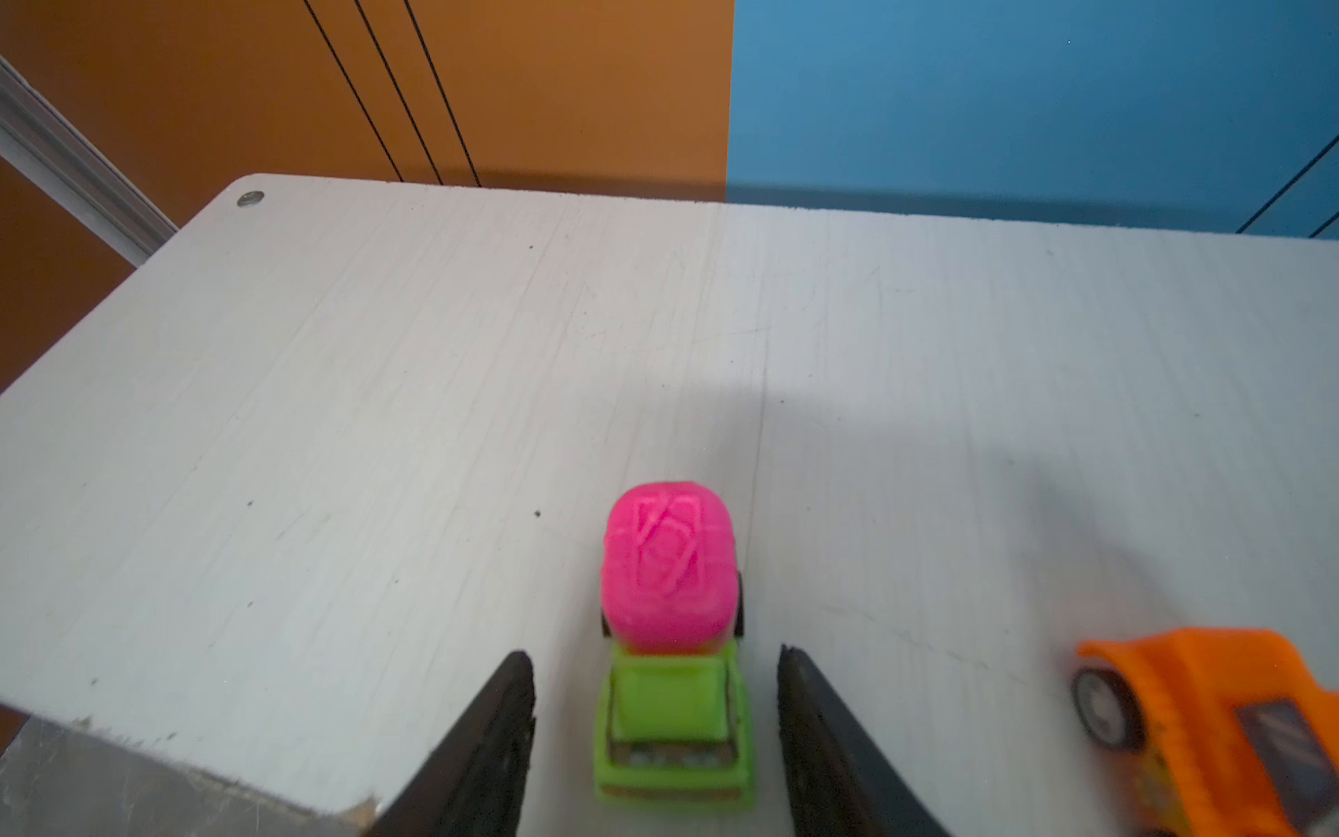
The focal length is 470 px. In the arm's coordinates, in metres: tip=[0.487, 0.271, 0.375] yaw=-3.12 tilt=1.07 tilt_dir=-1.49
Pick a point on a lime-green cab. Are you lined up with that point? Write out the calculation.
Lime-green cab: at (671, 701)
Where the gripper would land if it went straight down: (648, 672)
Offset right in the picture ≈ 0.005 m
Offset up in the picture ≈ -0.006 m
Picture right, in the arm's axes = (cos(yaw), sin(yaw)) = (cos(-3.12), sin(-3.12)) = (-1.000, -0.022)
Picture up, in the arm's axes = (-sin(yaw), cos(yaw)) = (0.022, -1.000)
Move = offset right × picture right + offset up × picture up = 0.005 × (-1.000, -0.022) + (-0.006) × (0.022, -1.000) = (-0.005, 0.006) m
New position = tip + move = (0.487, 0.271) + (-0.005, 0.006) = (0.482, 0.277) m
Length of the move = √((-0.005)² + 0.006²) = 0.008 m
Lined up (within 0.02 m)? 0.008 < 0.02, so yes
